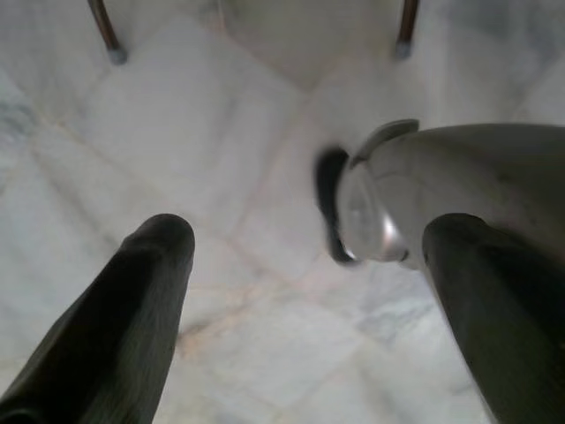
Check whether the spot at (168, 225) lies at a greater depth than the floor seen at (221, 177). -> no
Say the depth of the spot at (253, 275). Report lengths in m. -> 0.589 metres
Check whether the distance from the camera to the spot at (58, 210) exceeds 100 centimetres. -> no
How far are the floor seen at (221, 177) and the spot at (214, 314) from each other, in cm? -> 23.1 centimetres
